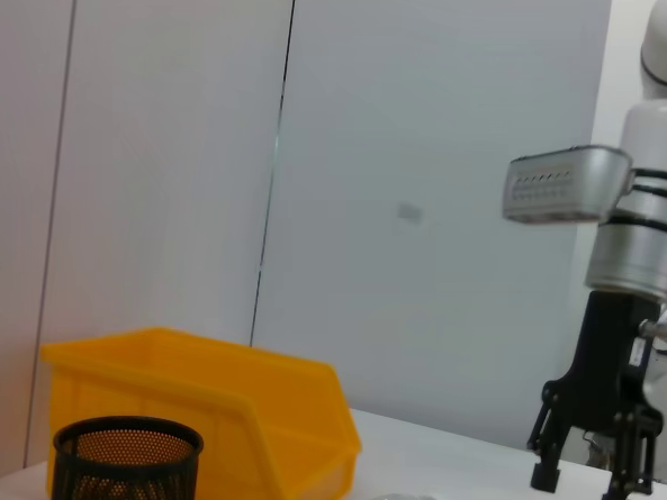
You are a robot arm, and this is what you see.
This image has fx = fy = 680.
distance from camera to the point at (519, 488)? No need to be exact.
68 cm
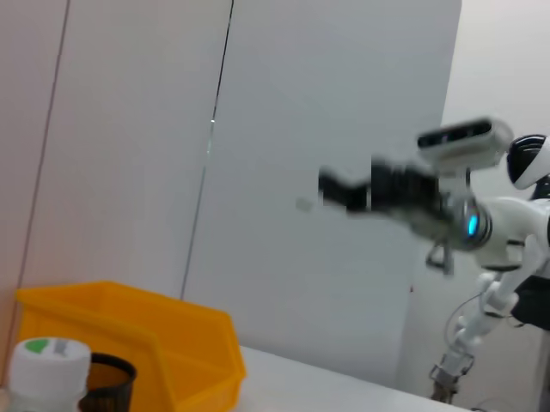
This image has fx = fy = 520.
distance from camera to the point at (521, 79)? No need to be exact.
234 cm
